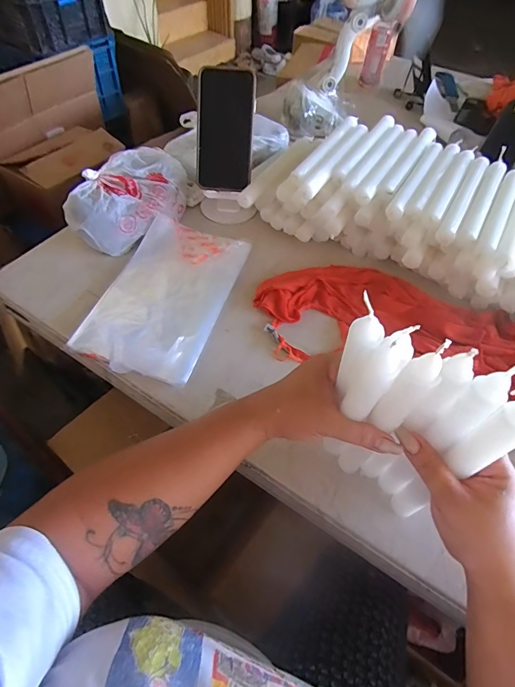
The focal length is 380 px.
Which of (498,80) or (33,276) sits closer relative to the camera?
(33,276)

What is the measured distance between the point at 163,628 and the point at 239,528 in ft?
2.164

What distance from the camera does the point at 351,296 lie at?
0.535 meters

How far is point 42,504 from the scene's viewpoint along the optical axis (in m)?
0.302

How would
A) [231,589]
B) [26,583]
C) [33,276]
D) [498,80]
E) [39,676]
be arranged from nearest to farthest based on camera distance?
1. [39,676]
2. [26,583]
3. [33,276]
4. [231,589]
5. [498,80]

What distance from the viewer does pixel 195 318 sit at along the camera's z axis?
0.498m

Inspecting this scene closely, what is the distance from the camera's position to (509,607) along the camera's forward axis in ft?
0.816

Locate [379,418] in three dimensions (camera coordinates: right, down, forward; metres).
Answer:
(0.096, 0.059, 0.296)

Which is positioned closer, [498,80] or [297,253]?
[297,253]

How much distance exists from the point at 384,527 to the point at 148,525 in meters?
0.220

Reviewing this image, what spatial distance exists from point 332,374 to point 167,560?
28.14 inches

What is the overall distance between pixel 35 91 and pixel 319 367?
73.82 inches

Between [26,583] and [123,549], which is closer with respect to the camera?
[26,583]

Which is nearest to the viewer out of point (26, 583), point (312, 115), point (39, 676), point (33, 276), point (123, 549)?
point (39, 676)

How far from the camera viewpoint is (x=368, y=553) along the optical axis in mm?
367

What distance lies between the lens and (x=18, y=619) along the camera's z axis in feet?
0.733

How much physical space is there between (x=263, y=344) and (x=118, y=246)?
268mm

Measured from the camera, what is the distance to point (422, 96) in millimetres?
916

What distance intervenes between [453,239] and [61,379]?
106.8 cm

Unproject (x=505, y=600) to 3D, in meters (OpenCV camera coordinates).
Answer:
(0.164, 0.170, 0.250)

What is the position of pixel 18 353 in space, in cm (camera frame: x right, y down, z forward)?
(-50.2, 2.1, 79.5)

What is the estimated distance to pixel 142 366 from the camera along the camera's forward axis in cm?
42.5

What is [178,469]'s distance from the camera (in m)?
0.311
